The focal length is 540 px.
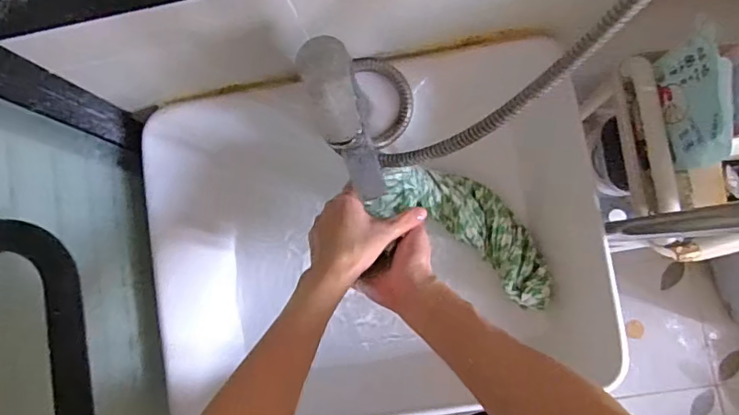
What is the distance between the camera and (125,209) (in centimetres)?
56.5

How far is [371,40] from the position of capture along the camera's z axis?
1.630ft

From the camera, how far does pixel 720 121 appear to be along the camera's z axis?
389mm

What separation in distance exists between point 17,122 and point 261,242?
0.910 feet

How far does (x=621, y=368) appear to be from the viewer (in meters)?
0.49

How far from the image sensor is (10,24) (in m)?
0.24

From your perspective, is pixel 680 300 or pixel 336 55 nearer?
pixel 336 55

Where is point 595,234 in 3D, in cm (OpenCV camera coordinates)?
(21.6, 2.6, 51.2)

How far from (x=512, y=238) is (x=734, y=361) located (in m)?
0.79

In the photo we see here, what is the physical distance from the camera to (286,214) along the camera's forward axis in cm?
63.8

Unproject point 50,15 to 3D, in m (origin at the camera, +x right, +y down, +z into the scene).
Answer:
(-0.143, -0.086, 0.239)

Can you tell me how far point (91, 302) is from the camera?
0.48m

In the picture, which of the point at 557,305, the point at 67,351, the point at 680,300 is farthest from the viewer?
the point at 680,300

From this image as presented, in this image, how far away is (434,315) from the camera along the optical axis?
43.7cm

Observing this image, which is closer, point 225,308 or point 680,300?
point 225,308

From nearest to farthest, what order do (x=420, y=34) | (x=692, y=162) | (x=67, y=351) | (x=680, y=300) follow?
1. (x=67, y=351)
2. (x=692, y=162)
3. (x=420, y=34)
4. (x=680, y=300)

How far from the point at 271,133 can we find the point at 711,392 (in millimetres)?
1024

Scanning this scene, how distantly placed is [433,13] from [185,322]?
15.48 inches

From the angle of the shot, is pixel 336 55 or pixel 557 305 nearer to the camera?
pixel 336 55

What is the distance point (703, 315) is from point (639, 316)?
4.70 inches

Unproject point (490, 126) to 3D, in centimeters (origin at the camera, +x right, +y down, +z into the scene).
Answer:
(9.7, -6.5, 42.9)

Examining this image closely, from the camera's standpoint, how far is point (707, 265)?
1.08m

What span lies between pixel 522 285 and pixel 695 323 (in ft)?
2.46
